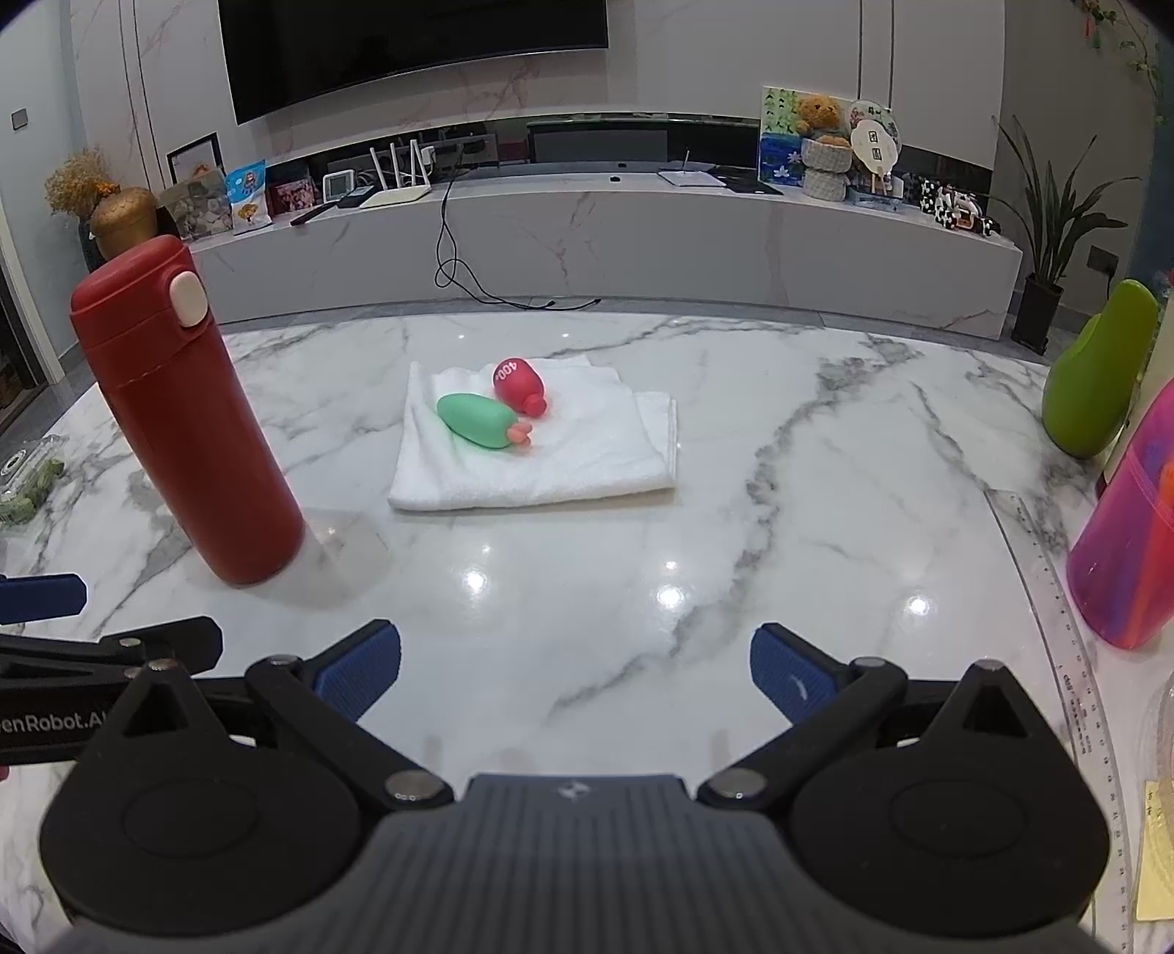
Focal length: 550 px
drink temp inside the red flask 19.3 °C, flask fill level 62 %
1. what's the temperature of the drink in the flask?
19.3 °C
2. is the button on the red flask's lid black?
No, the button on the lid is white.
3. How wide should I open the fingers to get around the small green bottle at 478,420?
26 mm
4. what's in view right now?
A marble table with a flask, a folded cloth holding two small squeezy-looking items, a clear ruler and a pink cup, plus a TV and a long cabinet behind.
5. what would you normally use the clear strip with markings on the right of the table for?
It's a ruler, used for measuring lengths and drawing straight lines.
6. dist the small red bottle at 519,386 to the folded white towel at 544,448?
48 mm
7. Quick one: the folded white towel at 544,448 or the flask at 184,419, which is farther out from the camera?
the folded white towel
